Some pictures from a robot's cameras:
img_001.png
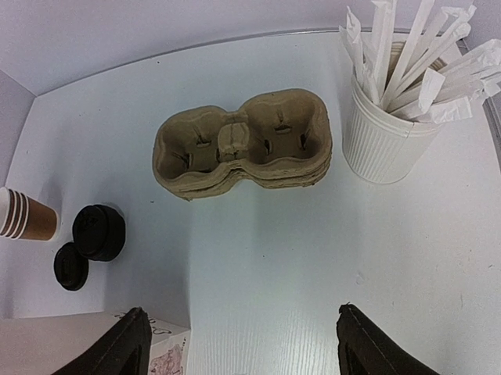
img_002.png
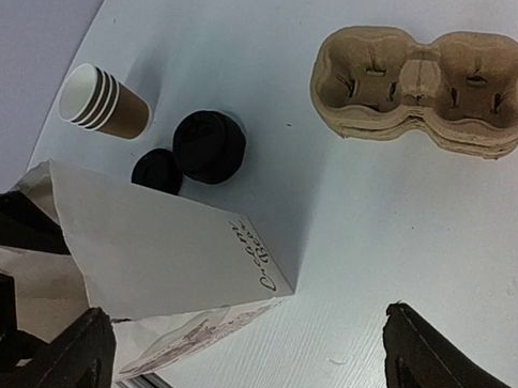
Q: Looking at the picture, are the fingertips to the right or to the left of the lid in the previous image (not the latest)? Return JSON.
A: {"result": "right"}
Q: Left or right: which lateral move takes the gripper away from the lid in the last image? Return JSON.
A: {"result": "right"}
